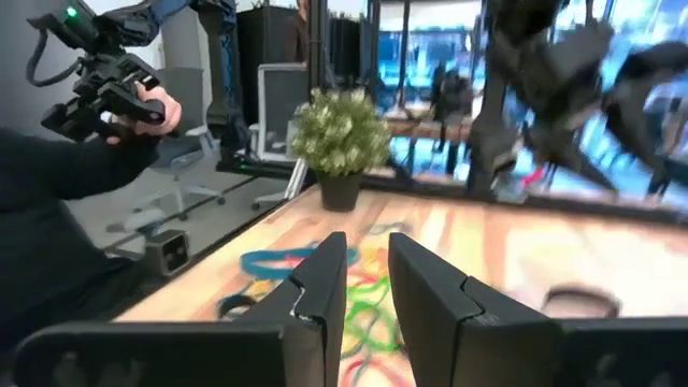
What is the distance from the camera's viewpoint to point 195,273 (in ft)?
1.467

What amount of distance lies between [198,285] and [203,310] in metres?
0.052

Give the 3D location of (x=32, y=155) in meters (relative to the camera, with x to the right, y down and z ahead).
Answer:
(-0.561, -0.065, 0.628)

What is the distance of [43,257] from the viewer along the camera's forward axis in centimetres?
59.6

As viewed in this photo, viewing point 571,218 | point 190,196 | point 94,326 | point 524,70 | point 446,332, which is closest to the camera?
point 94,326

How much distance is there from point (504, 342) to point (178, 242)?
1.467ft

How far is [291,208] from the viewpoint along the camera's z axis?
2.202 feet

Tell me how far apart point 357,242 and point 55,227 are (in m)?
0.561

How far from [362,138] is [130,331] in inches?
21.76

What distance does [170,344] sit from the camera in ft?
0.111

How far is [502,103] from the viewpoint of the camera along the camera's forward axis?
63.2cm

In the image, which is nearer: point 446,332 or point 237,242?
point 446,332

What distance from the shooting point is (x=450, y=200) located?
28.70 inches

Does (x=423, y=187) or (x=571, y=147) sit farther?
(x=423, y=187)

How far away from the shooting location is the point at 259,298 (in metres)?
0.401

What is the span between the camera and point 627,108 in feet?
0.986

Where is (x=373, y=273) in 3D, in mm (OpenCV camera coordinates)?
(41, 107, 457)
